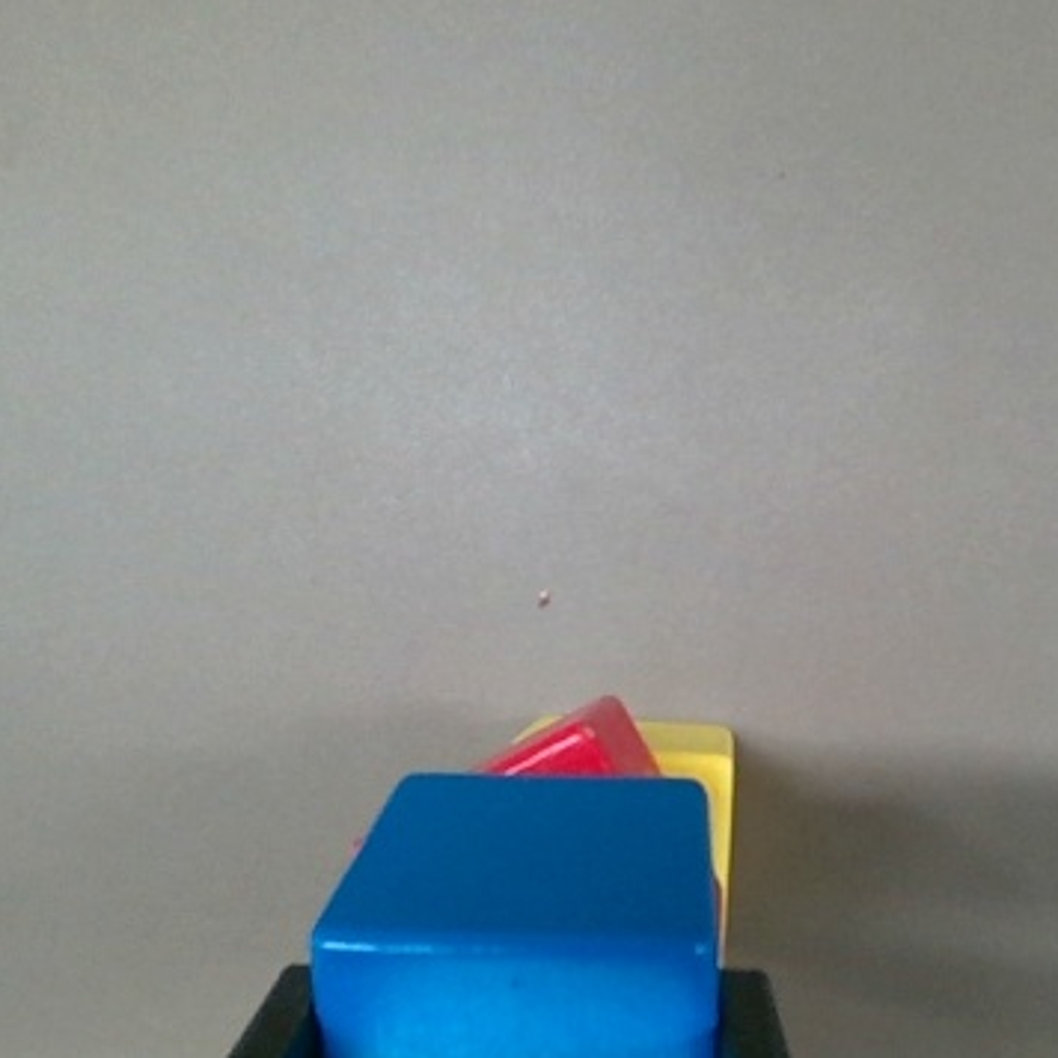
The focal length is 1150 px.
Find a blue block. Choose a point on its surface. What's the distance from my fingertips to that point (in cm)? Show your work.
Where the fingertips would meet: pixel (532, 1035), depth ≈ 16.4 cm
Blue block: pixel (518, 1014), depth ≈ 13.8 cm
Forward = object depth − fingertip depth = 13.8 − 16.4 = -2.6 cm
Right of the fingertips ≈ 0.0 cm
Down from the fingertips ≈ -1.2 cm
Straight-line distance = √(forward² + right² + down²) = √((-2.6)² + 0.0² + (-1.2)²) = 2.9 cm
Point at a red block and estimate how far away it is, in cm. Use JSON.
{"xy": [572, 744], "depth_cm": 20.2}
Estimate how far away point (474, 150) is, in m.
0.295
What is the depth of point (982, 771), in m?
0.287
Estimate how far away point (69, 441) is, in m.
0.309
